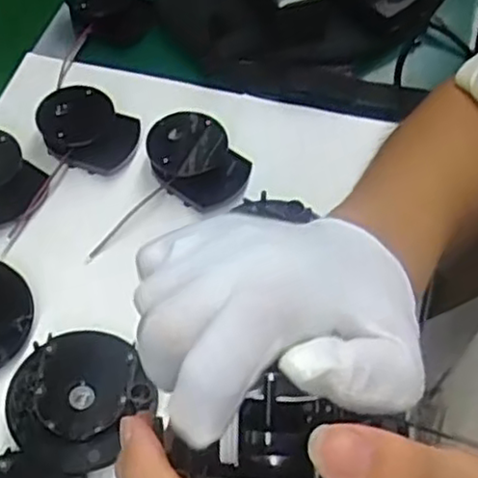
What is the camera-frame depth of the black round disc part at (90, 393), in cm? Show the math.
Edges: (4, 403), (157, 403)
Physical span parallel to the image plane ≈ 9.9 cm
Span in pixels = 157 − 4 = 153 px
Focal length ≈ 700 px
Distance = focal length × physical span ÷ span in pixels = 700 × 9.9 ÷ 153 = 45.3 cm
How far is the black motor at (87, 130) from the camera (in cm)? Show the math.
Edges: (44, 97), (127, 162)
Physical span parallel to the image plane ≈ 8.7 cm
Span in pixels = √((127 − 44)² + (162 − 97)²) = 105 px
Distance = focal length × physical span ÷ span in pixels = 700 × 8.7 ÷ 105 = 58.0 cm
